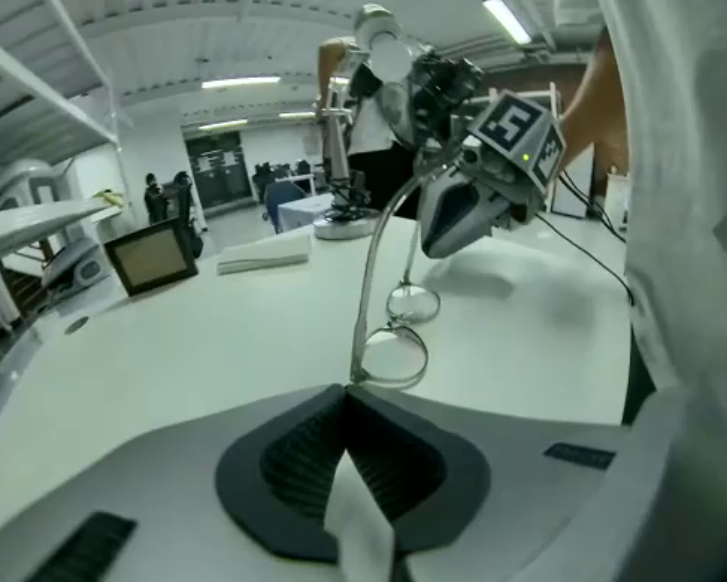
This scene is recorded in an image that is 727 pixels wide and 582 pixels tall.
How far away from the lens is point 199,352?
0.190m

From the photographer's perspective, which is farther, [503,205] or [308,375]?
[503,205]

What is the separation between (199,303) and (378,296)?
0.804 feet

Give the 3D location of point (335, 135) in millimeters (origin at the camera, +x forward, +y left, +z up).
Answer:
(368, 50, 296)

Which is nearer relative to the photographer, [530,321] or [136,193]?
[530,321]

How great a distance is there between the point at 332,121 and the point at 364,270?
0.983 feet

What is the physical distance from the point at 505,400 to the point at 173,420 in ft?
0.775

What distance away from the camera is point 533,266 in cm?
27.3

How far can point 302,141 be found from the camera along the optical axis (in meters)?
4.205

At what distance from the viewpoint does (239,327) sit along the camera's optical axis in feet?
0.728

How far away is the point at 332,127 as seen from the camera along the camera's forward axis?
1.179 ft

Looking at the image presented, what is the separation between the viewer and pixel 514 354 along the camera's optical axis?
163 millimetres

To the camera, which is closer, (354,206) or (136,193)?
(354,206)

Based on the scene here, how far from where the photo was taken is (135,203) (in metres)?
2.617

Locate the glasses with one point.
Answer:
[391,352]

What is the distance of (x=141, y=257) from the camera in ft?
0.946

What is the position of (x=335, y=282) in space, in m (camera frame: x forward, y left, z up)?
(0.287, 0.036, 0.010)

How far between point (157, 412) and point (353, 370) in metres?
0.165
